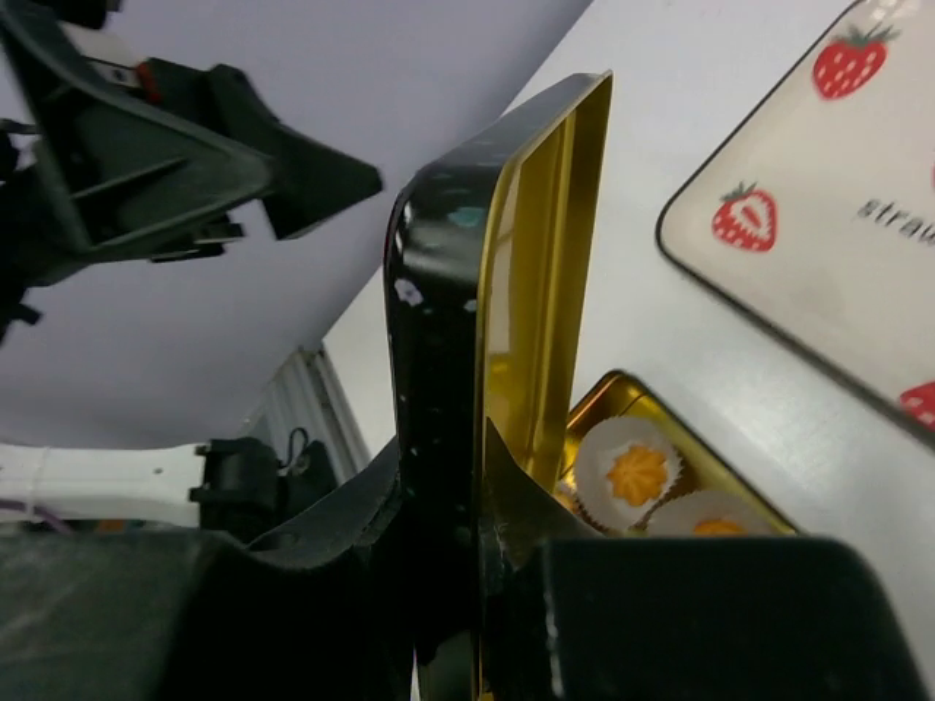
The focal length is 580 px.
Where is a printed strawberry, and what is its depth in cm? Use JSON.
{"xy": [745, 219], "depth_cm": 43.0}
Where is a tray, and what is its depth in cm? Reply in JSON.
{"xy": [618, 395], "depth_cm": 40.1}
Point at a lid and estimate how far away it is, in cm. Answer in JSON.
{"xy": [491, 225], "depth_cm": 6.9}
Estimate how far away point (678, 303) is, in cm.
44.1
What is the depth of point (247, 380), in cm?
85.6
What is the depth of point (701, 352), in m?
0.413
